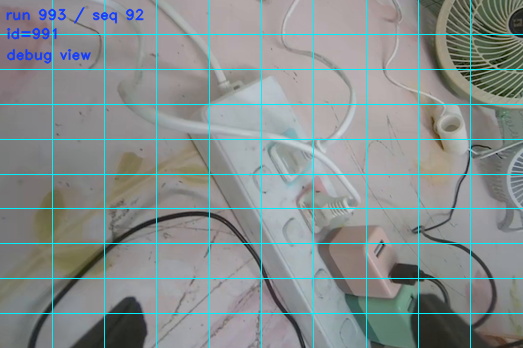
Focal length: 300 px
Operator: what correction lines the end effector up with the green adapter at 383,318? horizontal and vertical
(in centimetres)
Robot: right by 7.2, down by 11.1
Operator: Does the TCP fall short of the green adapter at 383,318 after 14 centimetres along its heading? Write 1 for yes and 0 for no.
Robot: 0
